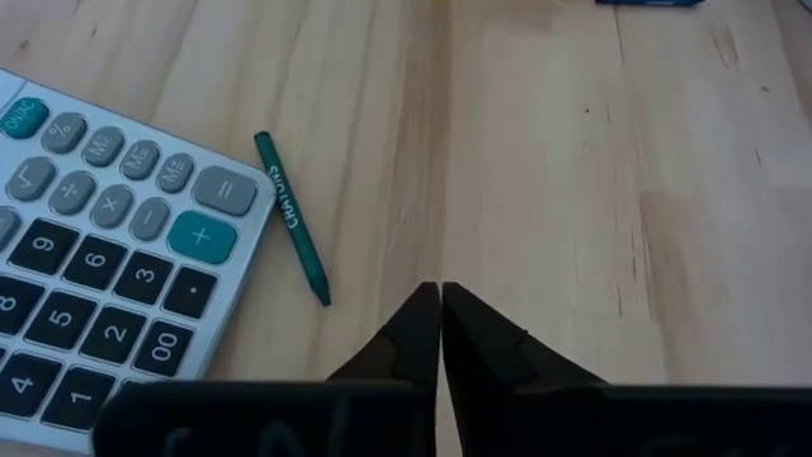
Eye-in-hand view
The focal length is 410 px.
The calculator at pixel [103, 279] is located 13cm from the end effector's fingertips.
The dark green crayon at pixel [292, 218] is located 10cm from the end effector's fingertips.
